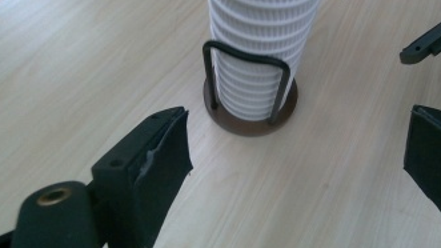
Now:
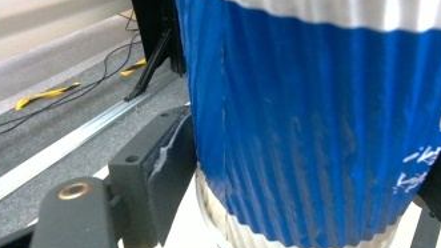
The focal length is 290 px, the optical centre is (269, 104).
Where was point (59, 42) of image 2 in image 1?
out of view
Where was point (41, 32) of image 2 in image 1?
out of view
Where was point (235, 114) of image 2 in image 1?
moved
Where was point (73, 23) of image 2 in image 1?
out of view
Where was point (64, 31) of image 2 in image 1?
out of view
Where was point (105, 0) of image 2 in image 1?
out of view
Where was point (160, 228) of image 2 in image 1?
on the gripper
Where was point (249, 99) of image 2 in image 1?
moved
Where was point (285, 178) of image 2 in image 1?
moved
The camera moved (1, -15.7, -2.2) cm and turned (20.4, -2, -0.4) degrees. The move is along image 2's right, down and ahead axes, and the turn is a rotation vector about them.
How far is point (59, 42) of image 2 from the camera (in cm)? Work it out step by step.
In image 1: out of view, so can't triangulate
Depth: about 163.0 cm
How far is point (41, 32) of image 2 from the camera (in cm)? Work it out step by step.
In image 1: out of view, so can't triangulate
Depth: about 141.6 cm
